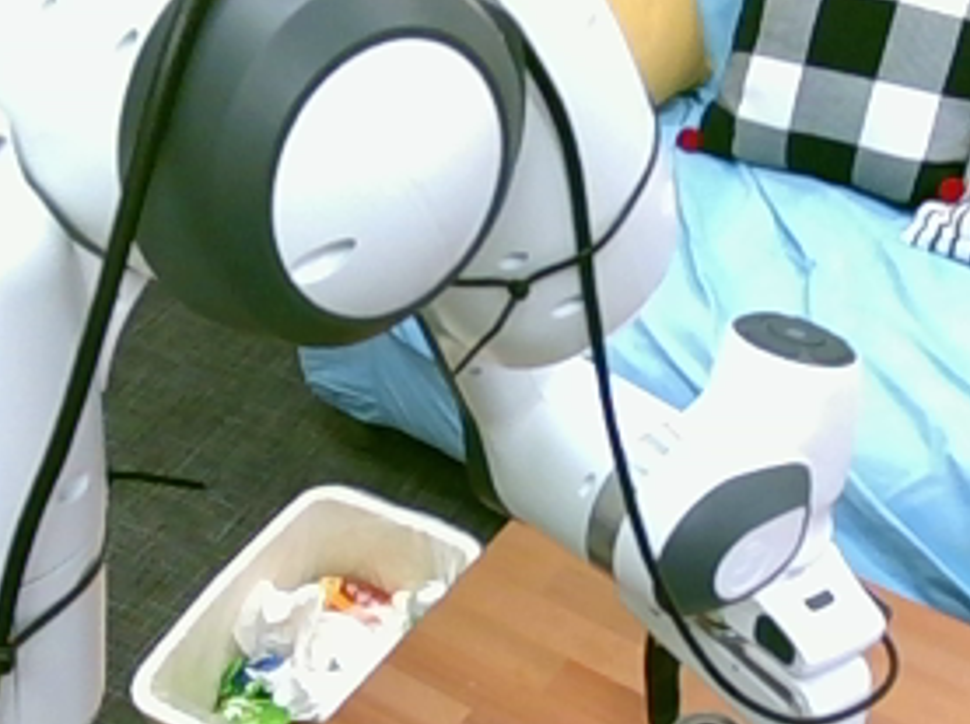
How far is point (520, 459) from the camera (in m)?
0.730
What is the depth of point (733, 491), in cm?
68.0
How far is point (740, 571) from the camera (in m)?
0.703
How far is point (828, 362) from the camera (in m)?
0.711
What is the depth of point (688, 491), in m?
0.678
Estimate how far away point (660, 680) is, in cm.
94.0
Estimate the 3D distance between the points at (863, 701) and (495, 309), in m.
0.404
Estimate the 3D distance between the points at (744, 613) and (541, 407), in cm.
17.5
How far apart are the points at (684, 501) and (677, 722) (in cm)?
32.6
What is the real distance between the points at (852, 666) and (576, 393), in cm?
22.9
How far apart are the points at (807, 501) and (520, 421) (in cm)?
15.5
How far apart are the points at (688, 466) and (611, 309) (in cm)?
18.4
